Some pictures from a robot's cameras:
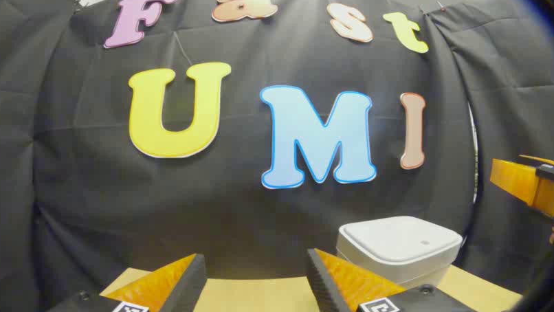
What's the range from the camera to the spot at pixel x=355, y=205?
Looks like 64.0 centimeters.
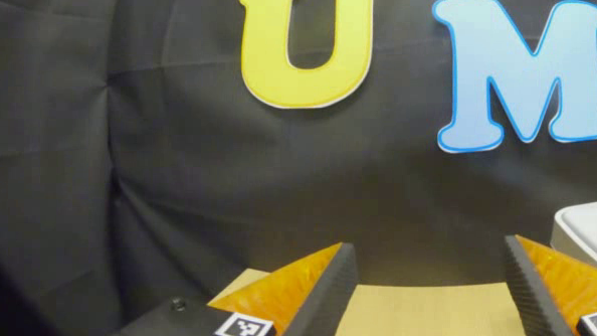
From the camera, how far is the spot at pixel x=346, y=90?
Around 57.2 centimeters.
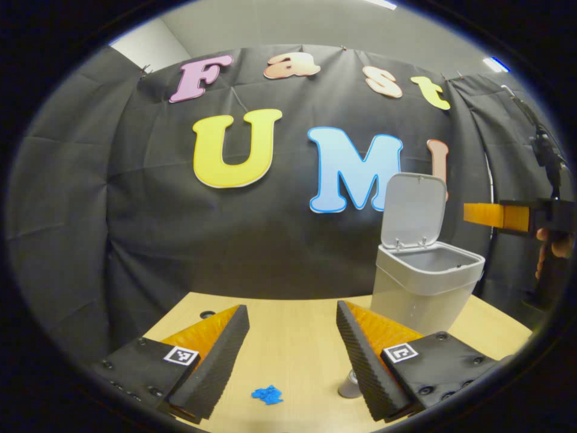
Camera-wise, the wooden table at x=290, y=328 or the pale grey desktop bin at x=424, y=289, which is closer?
The pale grey desktop bin.
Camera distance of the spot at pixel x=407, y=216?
The camera is 42.6 centimeters from the spot at pixel x=407, y=216.
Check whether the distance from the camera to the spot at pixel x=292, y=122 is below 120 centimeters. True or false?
True
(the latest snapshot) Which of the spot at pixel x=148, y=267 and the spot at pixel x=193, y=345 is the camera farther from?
The spot at pixel x=148, y=267 sits farther back.
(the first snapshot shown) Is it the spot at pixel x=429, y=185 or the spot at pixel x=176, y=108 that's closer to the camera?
Pretty sure it's the spot at pixel x=176, y=108.
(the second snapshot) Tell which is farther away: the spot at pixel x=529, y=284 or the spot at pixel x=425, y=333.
The more distant is the spot at pixel x=425, y=333.
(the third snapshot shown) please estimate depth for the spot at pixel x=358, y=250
About 62.8 centimeters from the camera.
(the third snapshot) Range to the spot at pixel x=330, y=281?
About 63.7 centimeters.
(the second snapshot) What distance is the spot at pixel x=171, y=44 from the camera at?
The spot at pixel x=171, y=44 sits about 71.7 centimeters away.
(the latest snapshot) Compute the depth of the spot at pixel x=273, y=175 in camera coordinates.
Roughly 60.9 centimeters.
